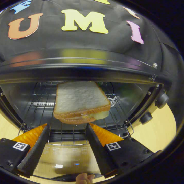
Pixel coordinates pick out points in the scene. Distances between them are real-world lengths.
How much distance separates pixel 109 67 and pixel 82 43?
0.571 meters

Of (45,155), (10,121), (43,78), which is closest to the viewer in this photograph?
(43,78)

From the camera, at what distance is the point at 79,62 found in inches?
2.50

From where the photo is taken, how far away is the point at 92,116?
0.461 feet

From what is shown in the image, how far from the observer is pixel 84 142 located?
17.6 cm

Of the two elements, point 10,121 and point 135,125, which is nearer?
point 10,121

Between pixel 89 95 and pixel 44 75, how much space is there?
0.385 ft

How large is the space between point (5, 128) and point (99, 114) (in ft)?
0.941

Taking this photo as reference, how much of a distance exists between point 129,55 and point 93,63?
2.417 feet

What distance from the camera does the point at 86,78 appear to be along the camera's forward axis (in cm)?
6.9

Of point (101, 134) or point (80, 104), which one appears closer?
point (101, 134)

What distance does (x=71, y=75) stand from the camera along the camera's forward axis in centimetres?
6.4

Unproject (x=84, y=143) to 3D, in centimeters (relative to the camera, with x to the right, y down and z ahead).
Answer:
(-0.9, 14.9, 17.3)

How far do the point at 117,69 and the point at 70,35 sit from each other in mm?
591

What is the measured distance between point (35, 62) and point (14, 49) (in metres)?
0.673

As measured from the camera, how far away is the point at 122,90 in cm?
21.9

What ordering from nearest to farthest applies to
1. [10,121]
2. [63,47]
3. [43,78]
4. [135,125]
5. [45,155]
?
[43,78] < [10,121] < [45,155] < [135,125] < [63,47]

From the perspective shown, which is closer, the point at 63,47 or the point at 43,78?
the point at 43,78

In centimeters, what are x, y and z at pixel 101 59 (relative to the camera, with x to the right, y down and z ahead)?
(1.3, -4.1, 8.7)

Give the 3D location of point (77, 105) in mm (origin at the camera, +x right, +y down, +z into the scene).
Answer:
(-24, 26, 142)

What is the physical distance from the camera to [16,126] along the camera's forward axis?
10.2 cm

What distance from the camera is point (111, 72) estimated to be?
72 mm

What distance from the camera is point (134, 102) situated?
16.7 cm
